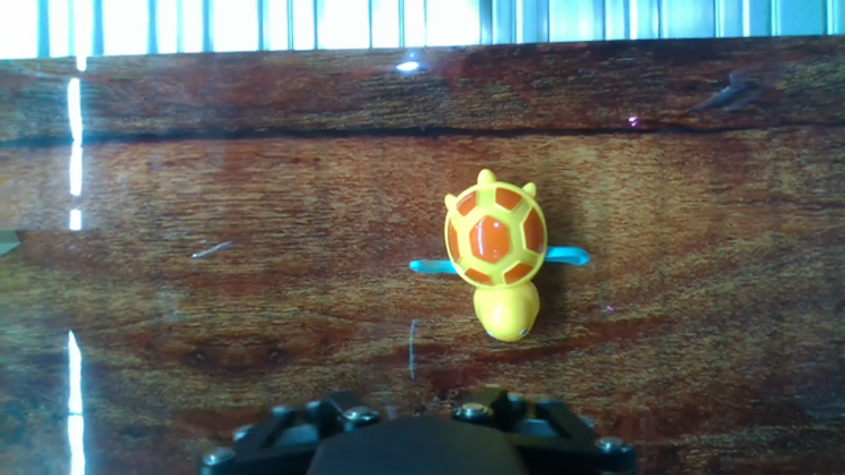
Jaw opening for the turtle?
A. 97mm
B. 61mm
B
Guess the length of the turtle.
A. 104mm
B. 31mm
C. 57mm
A
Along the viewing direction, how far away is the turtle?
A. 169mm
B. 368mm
B
